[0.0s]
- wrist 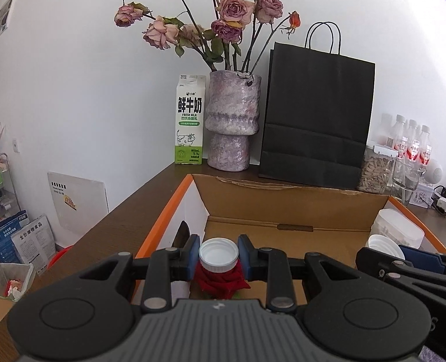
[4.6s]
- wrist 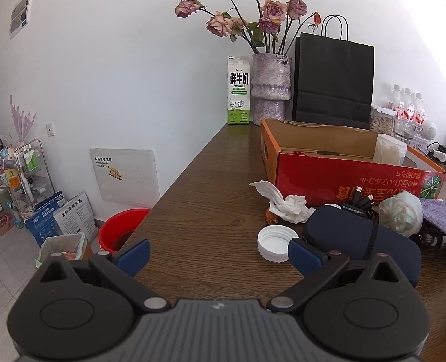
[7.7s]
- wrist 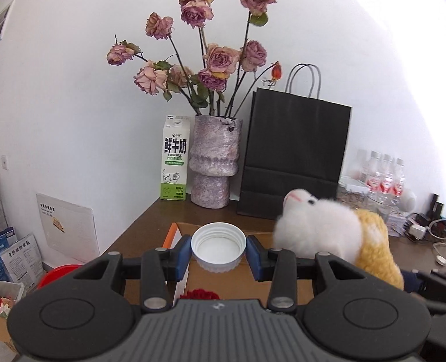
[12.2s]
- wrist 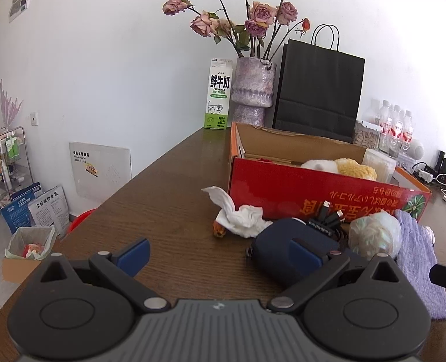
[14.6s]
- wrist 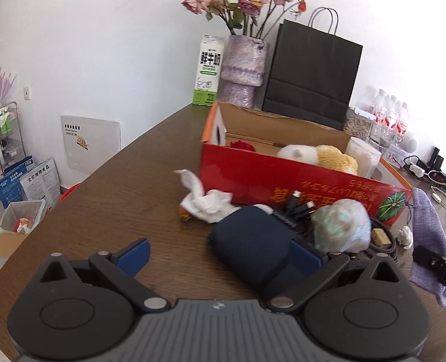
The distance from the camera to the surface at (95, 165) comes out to 1009 mm.
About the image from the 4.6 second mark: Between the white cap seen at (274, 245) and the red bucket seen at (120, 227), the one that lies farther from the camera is the red bucket.
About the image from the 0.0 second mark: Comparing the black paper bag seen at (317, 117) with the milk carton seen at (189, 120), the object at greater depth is the milk carton.
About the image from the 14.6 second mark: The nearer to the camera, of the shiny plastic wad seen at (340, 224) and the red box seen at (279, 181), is the shiny plastic wad.
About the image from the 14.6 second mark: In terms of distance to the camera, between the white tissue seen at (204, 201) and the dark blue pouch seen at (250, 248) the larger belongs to the white tissue.
